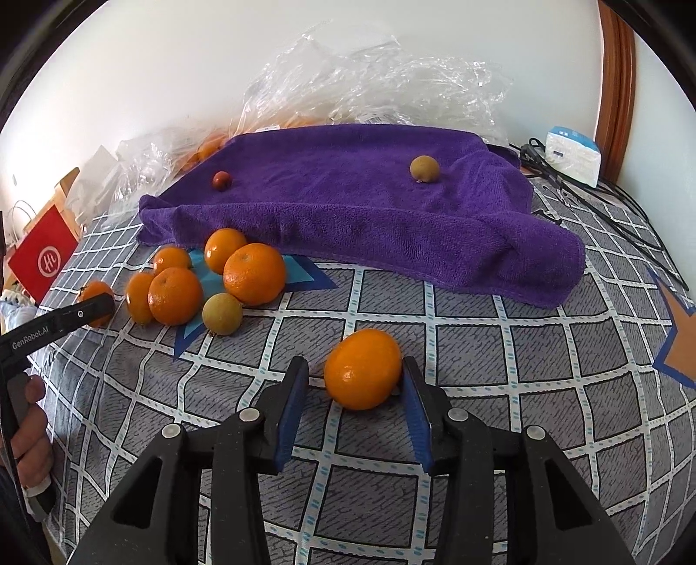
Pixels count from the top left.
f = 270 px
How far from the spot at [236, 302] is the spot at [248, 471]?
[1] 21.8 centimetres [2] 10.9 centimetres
[2] 10.9 centimetres
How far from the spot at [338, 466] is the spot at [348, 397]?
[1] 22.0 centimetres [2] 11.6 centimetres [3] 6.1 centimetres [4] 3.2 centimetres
[4] 3.2 centimetres
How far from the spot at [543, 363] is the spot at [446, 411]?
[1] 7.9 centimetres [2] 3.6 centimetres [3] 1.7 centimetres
[1] 7.9 centimetres
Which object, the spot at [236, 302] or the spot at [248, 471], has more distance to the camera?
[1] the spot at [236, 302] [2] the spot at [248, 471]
[1] the spot at [236, 302]
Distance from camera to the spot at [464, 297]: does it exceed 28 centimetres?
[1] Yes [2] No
[2] No
